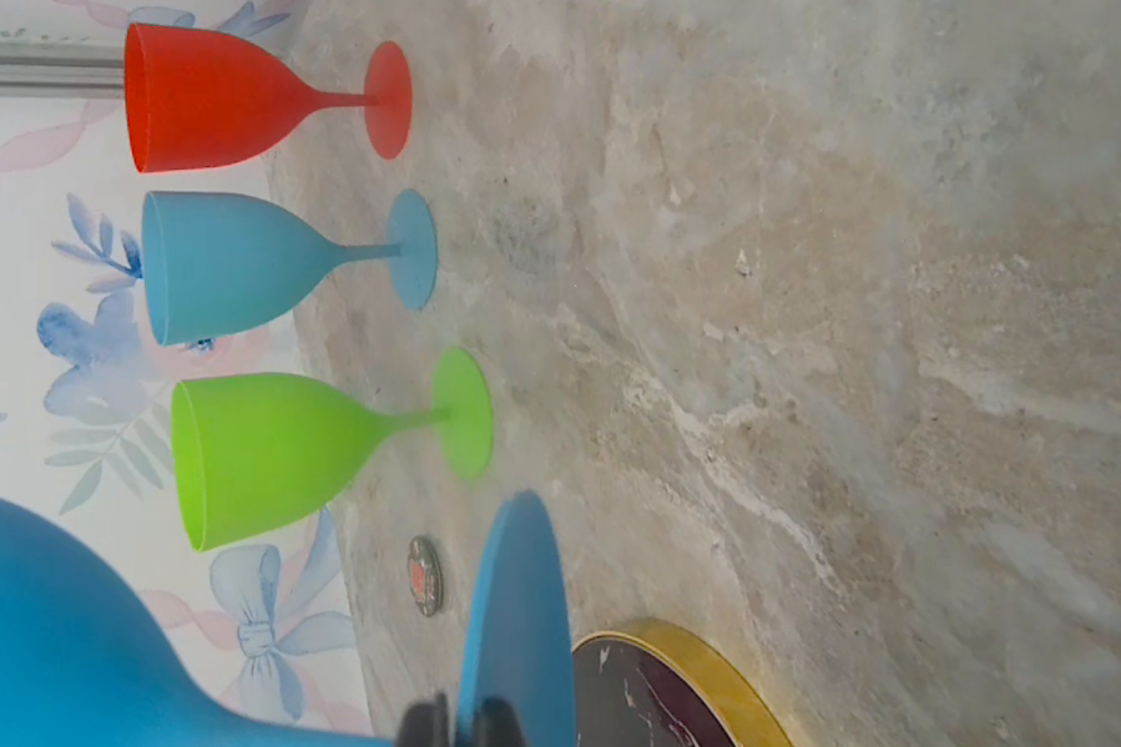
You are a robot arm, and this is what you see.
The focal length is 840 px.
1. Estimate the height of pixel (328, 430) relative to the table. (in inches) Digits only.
3.8
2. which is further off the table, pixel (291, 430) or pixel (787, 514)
pixel (291, 430)
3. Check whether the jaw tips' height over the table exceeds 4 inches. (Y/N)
Y.
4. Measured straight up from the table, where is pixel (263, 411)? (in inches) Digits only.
5.2
